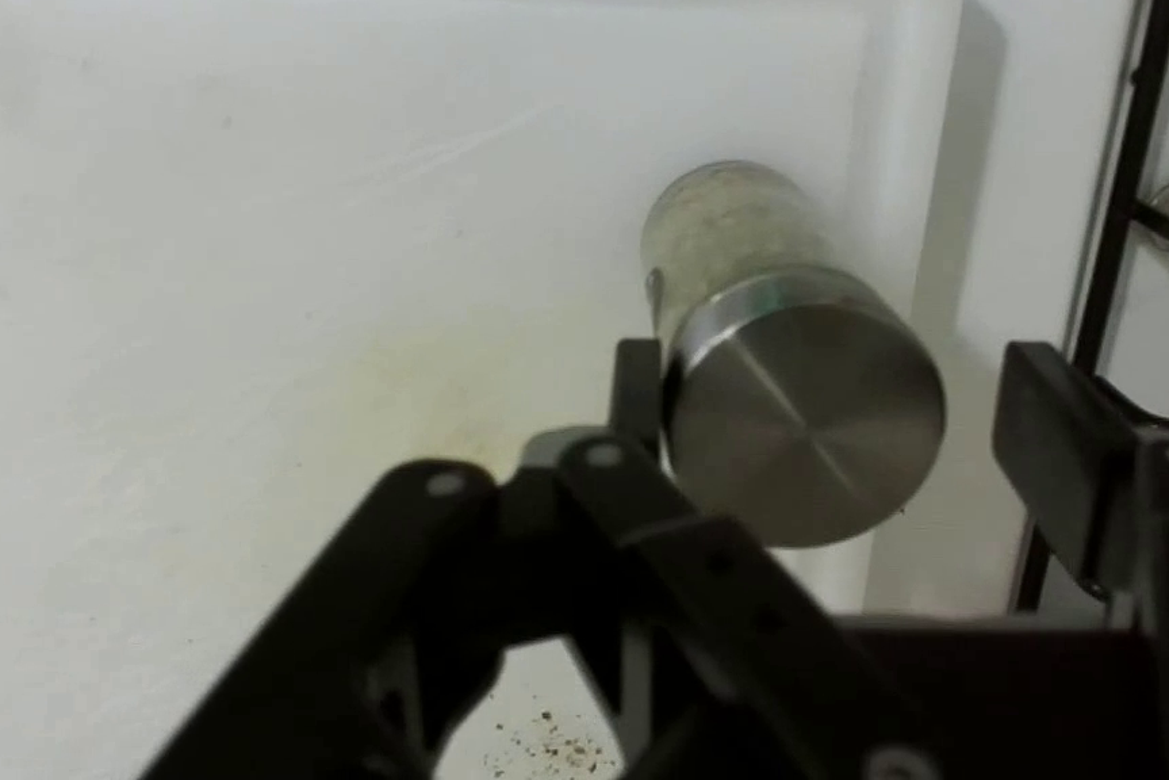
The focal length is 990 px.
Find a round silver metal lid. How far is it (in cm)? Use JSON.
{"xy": [805, 402], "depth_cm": 14.9}
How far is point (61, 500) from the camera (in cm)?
26.1
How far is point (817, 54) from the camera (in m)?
0.23
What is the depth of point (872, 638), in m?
0.09
